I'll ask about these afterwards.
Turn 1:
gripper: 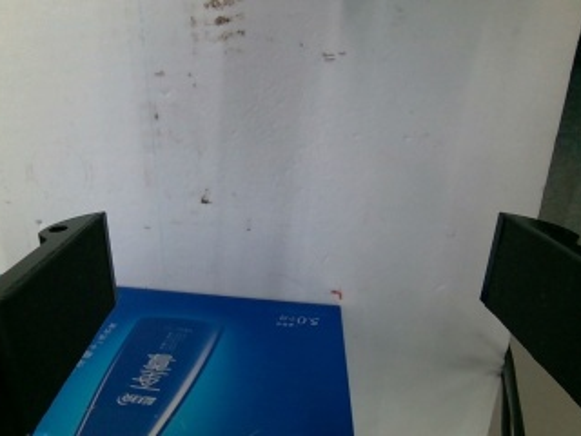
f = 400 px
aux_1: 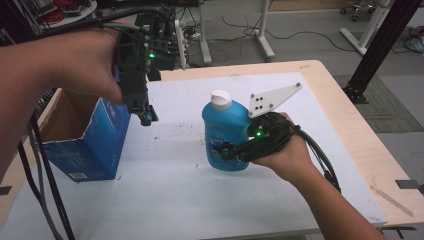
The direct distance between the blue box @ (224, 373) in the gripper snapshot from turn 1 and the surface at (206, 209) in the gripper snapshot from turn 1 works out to 13 centimeters.
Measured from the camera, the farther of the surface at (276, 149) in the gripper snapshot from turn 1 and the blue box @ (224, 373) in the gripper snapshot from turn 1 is the surface at (276, 149) in the gripper snapshot from turn 1.
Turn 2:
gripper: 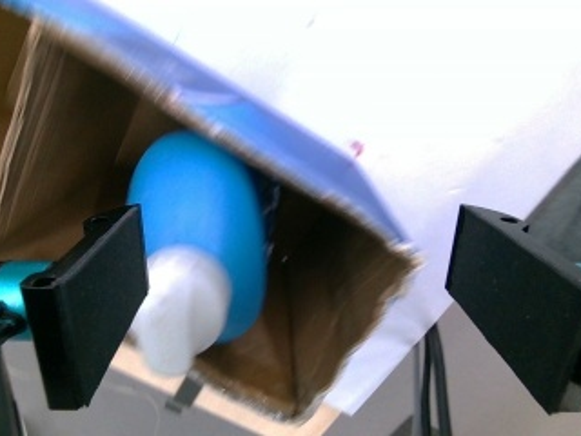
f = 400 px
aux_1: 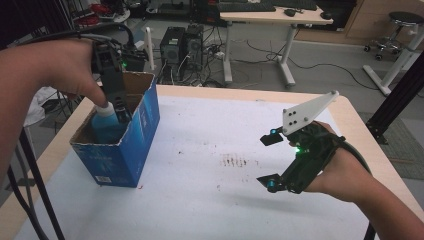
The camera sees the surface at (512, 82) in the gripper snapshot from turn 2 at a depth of 29 centimeters.
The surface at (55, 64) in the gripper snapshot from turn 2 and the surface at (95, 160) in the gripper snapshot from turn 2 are 11 centimeters apart.
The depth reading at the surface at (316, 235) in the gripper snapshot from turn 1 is 32 centimeters.
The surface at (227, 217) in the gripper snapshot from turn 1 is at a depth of 32 centimeters.
